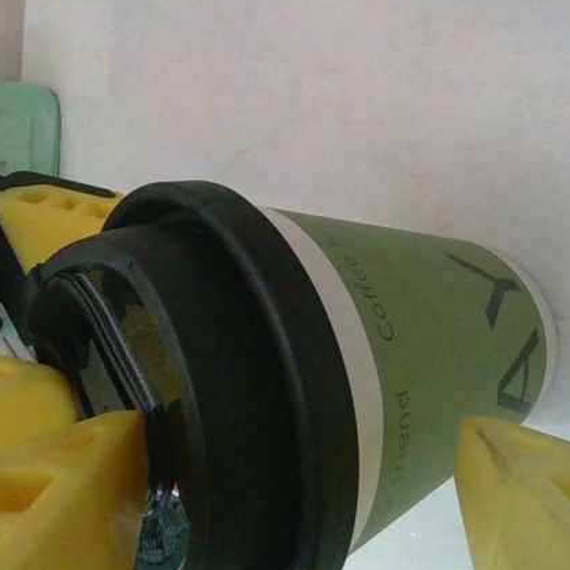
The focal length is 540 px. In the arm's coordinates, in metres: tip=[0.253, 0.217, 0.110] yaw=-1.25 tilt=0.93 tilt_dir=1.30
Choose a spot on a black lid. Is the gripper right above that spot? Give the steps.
Black lid: pixel (243, 395)
Spot straight below the gripper: (305, 440)
Error right in the image ≈ 0.005 m (measured in the arm's xy plane; from this camera angle, the point appears left of the landing spot)
Error up in the image ≈ 0.012 m
Image right, in the arm's axes = (cos(yaw), sin(yaw)) = (cos(-1.25), sin(-1.25)) = (0.315, -0.949)
Image up, in the arm's axes = (-sin(yaw), cos(yaw)) = (0.949, 0.315)
Move = error right · image right + error up · image up = 0.005 · (0.315, -0.949) + 0.012 · (0.949, 0.315) = (0.013, -0.001) m
Goal = tip + move = (0.253, 0.217) + (0.013, -0.001) = (0.266, 0.216) m
Distance to move = √(0.013² + (-0.001)²) = 0.013 m
Lined up (within 0.02 m)? 0.013 < 0.02, so yes
